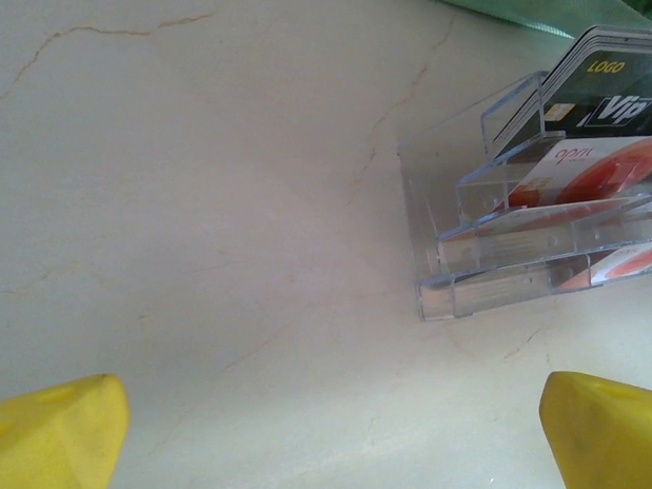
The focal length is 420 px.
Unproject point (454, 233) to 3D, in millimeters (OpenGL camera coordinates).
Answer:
(64, 6, -205)

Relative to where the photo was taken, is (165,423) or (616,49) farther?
(165,423)

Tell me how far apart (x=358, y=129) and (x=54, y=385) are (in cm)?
18.9

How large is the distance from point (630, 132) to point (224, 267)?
0.640 ft

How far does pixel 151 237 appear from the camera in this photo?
18.9 cm

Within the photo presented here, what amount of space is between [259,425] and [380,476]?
76mm

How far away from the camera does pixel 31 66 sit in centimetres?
17.5

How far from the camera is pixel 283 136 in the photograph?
21.3cm

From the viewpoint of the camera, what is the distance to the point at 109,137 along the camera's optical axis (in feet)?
0.60

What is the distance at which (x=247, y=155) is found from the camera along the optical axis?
20.6 cm

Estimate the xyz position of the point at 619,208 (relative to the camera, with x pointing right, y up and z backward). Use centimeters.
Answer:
(15.3, 1.9, -21.3)

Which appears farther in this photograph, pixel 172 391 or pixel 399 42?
pixel 399 42

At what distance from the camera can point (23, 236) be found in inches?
6.76

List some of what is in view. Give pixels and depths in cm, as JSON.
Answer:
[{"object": "tray", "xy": [441, 253], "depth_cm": 22.8}, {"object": "cards", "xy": [605, 168], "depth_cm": 18.4}]

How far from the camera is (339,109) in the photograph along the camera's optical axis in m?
0.23

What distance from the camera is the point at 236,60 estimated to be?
8.12 inches

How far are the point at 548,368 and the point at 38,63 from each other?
1.068ft

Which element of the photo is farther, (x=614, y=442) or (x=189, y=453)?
(x=189, y=453)
